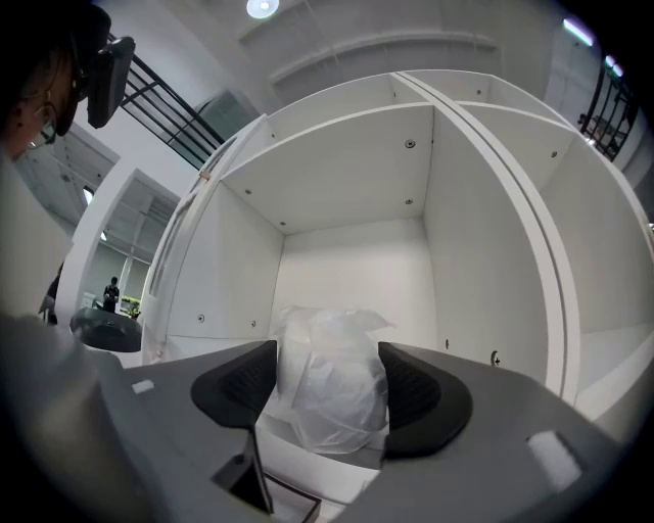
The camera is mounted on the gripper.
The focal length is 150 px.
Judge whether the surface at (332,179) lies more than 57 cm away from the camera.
nope
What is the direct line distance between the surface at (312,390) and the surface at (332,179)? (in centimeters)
That's roughly 29.6 cm.
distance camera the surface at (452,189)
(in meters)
0.152 m from the camera.
